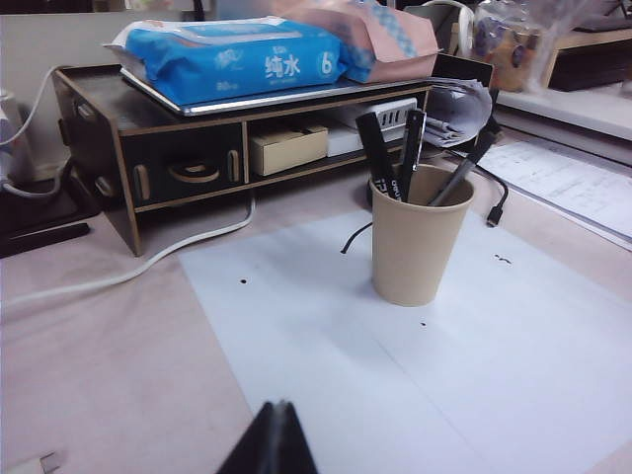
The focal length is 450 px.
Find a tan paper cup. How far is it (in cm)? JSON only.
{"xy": [413, 232], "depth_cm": 31.1}
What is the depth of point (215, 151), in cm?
38.7
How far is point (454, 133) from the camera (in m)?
0.541
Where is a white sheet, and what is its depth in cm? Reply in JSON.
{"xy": [512, 382], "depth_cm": 29.2}
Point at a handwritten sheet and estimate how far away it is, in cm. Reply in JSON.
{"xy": [554, 173], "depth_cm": 59.6}
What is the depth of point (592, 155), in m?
0.659
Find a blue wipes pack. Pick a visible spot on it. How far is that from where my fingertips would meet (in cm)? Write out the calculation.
Where the fingertips would meet: at (280, 417), depth ≈ 9.5 cm
Blue wipes pack: at (202, 61), depth ≈ 35.6 cm
Ahead = object depth - fingertip depth = 35.6 - 9.5 = 26.1 cm
Right of the fingertips ≈ -8.7 cm
Down from the fingertips ≈ -17.8 cm
Total distance = √(ahead² + right² + down²) = √(26.1² + (-8.7)² + (-17.8)²) = 32.8 cm
